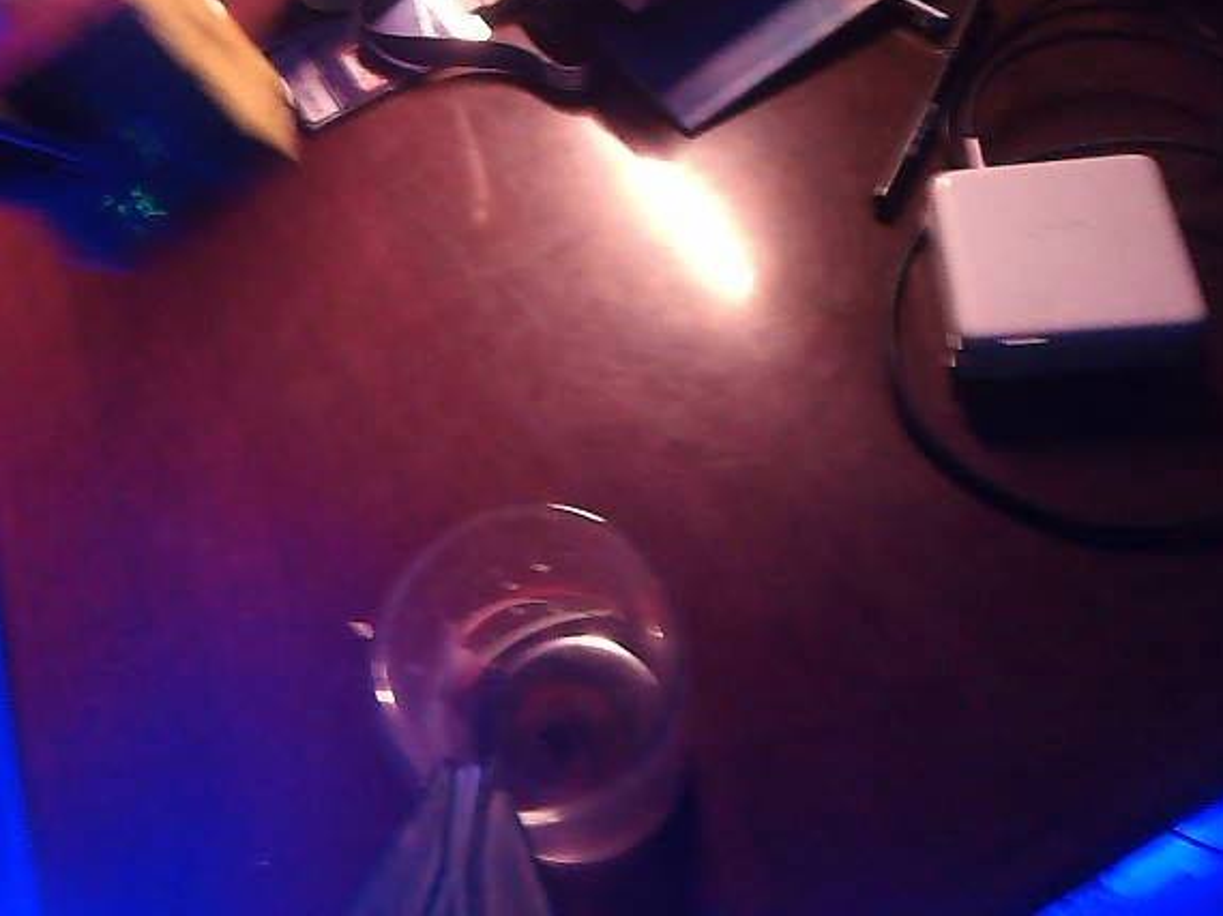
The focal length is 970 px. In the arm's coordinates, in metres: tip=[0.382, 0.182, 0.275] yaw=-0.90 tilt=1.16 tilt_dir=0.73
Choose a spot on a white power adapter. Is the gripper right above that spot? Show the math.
White power adapter: at (1063, 269)
Where the gripper would land: below the picture
Error right in the picture ≈ 0.155 m
Error up in the picture ≈ 0.209 m
Picture right, in the arm's axes = (cos(yaw), sin(yaw)) = (cos(-0.90), sin(-0.90)) = (0.622, -0.783)
Picture up, in the arm's axes = (-sin(yaw), cos(yaw)) = (0.783, 0.622)
Move = error right * picture right + error up * picture up = 0.155 * (0.622, -0.783) + 0.209 * (0.783, 0.622) = (0.260, 0.009) m
New position = tip + move = (0.382, 0.182) + (0.260, 0.009) = (0.642, 0.191) m
Length of the move = sqrt(0.260^2 + 0.009^2) = 0.260 m
Lined up (within 0.02 m)? 0.260 >= 0.02, so no
